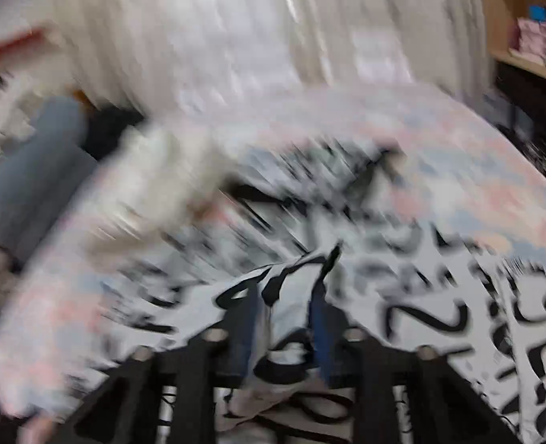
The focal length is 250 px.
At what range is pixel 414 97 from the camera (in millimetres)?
681

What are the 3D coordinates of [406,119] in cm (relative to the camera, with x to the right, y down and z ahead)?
(36.3, -28.5, 56.1)

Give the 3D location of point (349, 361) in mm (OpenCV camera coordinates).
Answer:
(24, 45, 68)

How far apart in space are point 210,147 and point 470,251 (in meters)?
0.466

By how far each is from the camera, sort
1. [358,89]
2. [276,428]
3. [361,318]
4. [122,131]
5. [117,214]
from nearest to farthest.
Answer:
1. [276,428]
2. [361,318]
3. [117,214]
4. [358,89]
5. [122,131]

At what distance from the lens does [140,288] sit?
1.081 feet

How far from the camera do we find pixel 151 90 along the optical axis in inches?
42.50

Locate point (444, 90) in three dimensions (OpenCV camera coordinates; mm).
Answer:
(742, -581, 766)

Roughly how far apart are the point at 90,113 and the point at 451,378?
5.227 ft

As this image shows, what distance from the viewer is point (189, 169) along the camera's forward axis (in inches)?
15.88

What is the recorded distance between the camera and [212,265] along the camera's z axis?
0.347 m

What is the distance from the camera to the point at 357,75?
3.269 ft

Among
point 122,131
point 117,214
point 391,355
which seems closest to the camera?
point 391,355

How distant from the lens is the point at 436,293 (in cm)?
22.6

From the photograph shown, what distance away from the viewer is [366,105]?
68.2cm

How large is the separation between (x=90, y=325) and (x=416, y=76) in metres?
1.428

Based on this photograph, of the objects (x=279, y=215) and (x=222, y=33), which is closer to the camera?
(x=279, y=215)

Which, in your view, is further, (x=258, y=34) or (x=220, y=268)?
(x=258, y=34)

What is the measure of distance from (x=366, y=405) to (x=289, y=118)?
2.506 feet

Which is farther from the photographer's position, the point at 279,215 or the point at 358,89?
the point at 358,89

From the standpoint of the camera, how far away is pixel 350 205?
14.02 inches

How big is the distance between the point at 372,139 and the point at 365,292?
1.293 ft

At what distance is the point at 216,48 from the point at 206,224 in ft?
3.477
